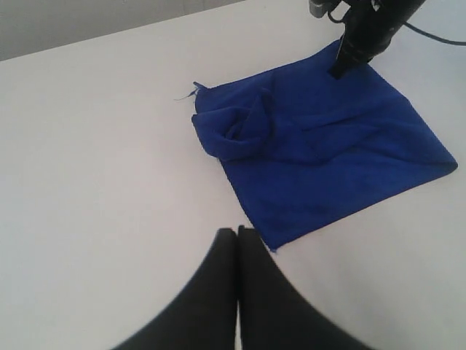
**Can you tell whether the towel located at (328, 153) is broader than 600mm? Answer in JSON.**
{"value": false}

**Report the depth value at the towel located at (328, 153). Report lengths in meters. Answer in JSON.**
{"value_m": 0.490}

